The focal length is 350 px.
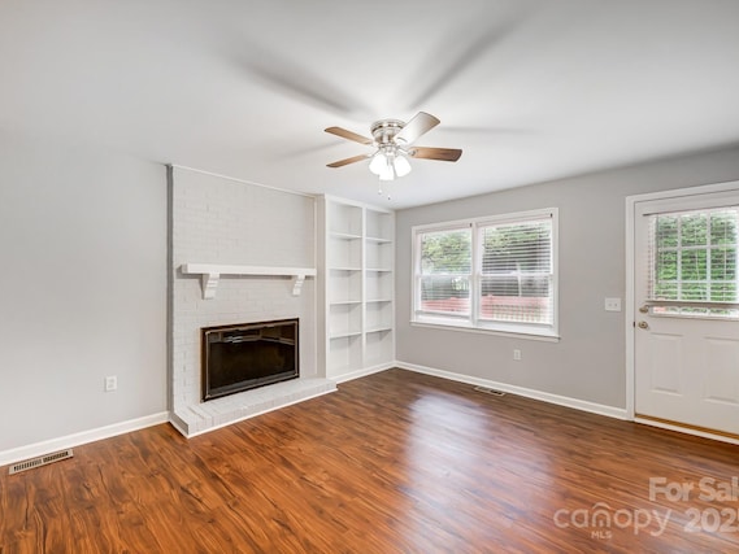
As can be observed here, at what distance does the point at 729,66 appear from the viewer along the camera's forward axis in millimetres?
1770

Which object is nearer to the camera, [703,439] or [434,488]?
[434,488]

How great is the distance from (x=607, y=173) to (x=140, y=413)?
16.5ft

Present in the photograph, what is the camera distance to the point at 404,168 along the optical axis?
2.39 m

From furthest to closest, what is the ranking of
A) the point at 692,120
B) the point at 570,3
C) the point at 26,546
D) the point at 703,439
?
the point at 703,439 > the point at 692,120 > the point at 26,546 > the point at 570,3

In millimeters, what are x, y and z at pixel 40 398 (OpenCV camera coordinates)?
(-2560, 951, 2687)

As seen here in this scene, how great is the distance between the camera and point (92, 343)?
291 cm

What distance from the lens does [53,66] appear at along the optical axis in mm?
1770

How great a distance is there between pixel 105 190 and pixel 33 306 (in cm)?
108

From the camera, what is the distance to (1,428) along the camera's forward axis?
2.53 m

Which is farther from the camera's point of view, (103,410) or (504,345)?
(504,345)

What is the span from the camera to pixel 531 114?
89.7 inches

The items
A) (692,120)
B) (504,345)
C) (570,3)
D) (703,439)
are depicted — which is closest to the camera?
(570,3)

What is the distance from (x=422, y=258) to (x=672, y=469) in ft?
11.2

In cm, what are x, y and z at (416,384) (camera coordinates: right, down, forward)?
(60, 138, 446)

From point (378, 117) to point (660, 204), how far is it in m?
2.78

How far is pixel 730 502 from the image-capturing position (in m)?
2.14

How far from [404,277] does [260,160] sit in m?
2.82

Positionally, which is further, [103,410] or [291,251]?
[291,251]

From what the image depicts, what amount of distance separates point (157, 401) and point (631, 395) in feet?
14.8

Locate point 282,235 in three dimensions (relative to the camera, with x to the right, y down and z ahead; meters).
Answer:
(-1.07, -0.51, 4.25)

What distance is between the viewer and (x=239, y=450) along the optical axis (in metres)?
2.77

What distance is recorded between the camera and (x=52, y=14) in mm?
1426
